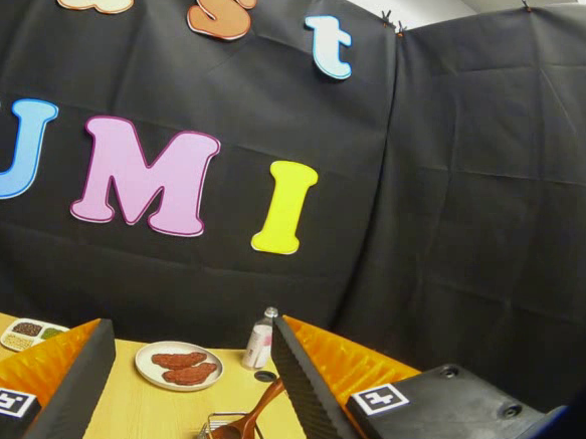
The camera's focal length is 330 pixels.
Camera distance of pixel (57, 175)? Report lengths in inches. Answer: Roughly 26.0 in.
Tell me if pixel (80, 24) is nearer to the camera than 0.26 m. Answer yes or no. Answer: No.
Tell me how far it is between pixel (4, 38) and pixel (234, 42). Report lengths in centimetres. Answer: Roughly 71.2 cm.
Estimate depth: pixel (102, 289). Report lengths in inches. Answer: Roughly 29.9 in.
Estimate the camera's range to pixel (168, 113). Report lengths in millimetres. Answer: Roughly 778 mm.
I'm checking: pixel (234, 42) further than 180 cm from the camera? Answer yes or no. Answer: No.
